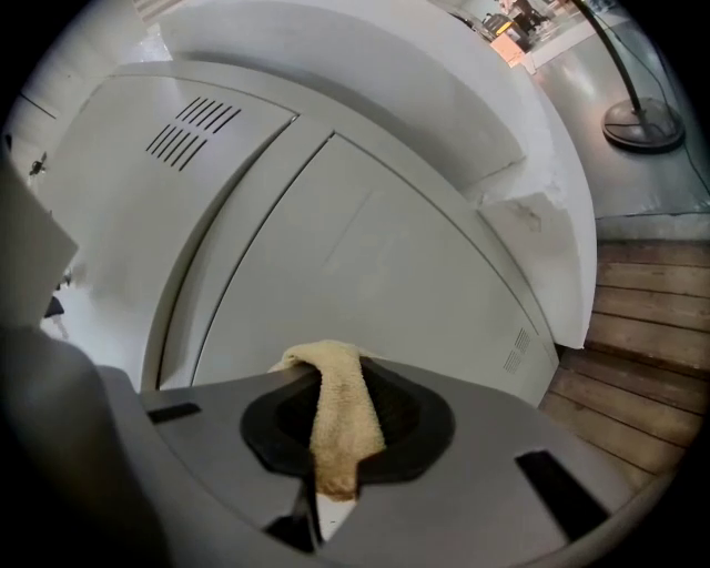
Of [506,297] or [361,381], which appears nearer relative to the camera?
[361,381]

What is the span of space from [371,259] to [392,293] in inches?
1.11

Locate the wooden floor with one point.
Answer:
(645,333)

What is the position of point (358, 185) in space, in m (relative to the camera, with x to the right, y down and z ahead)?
(0.002, -0.063, 0.102)

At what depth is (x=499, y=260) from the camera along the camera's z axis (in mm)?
146

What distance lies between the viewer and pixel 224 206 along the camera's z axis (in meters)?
0.083

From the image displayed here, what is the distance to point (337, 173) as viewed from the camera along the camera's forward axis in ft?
0.322

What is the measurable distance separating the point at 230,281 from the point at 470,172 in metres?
0.211

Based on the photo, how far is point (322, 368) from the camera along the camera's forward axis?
0.295 feet

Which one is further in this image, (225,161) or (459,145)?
(459,145)

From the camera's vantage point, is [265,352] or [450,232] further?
[450,232]

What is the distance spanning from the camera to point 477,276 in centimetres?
13.7

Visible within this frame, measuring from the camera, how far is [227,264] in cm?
8.6

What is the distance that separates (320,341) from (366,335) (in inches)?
1.25

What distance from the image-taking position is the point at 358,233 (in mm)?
105

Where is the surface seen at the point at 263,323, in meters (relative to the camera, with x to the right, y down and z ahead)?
(-0.057, 0.026, 0.094)

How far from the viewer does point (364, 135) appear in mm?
100

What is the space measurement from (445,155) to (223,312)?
0.686ft
